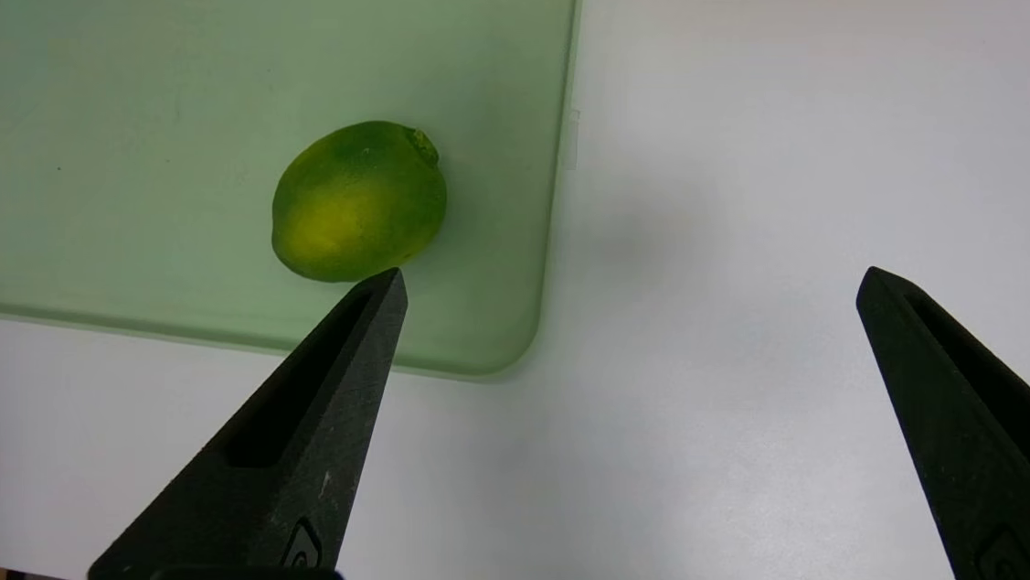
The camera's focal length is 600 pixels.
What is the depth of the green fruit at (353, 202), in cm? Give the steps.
Real size: about 8.0 cm
Edges: (271, 230), (443, 173)
Apparent size = sqrt((443 - 271)^2 + (230 - 173)^2) = 181 px
Depth = focal length * real size / apparent size = 600 * 8.0 / 181 = 26.5 cm
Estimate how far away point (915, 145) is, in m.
0.283
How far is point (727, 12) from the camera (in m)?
0.296
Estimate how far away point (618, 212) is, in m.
0.299
